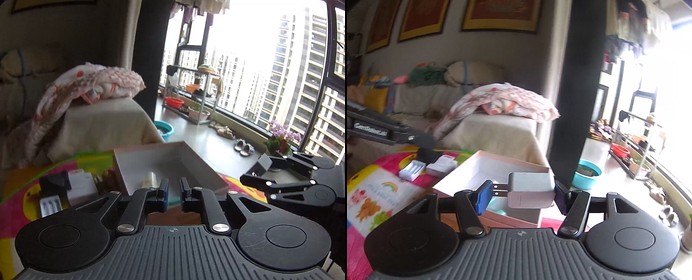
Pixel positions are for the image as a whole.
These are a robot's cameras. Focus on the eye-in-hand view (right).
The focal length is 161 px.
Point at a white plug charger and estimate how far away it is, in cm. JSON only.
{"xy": [530, 189], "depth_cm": 11.4}
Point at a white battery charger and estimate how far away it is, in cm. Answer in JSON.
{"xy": [411, 170], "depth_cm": 35.3}
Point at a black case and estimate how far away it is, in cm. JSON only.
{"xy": [426, 154], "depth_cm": 39.5}
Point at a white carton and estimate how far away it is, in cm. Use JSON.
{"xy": [440, 164], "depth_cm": 39.0}
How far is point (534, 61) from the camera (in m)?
1.112
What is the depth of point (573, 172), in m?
1.148
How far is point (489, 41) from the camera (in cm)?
111.5
